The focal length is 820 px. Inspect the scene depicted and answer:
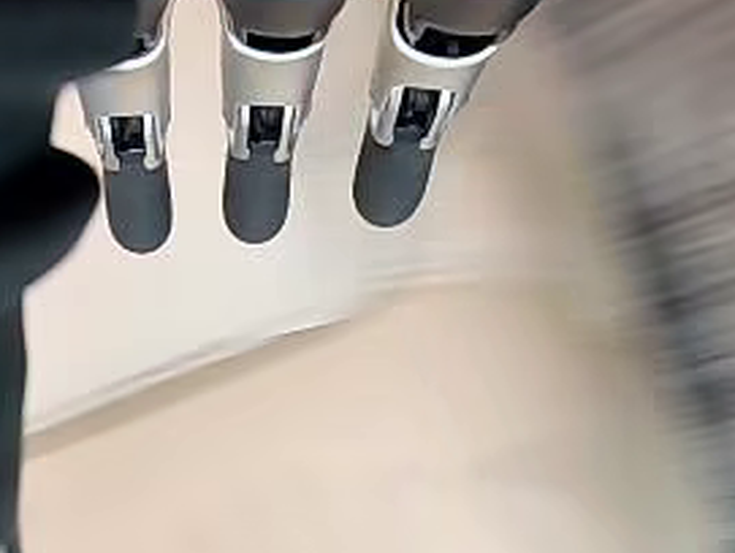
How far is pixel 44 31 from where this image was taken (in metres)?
0.055

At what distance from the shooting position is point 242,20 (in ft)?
0.440

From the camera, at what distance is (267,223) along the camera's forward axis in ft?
0.609

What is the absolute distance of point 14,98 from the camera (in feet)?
0.180

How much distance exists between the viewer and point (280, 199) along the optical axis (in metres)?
0.181

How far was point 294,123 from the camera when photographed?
16.4cm

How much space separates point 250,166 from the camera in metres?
0.170

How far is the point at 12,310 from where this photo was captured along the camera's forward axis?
6.2 centimetres
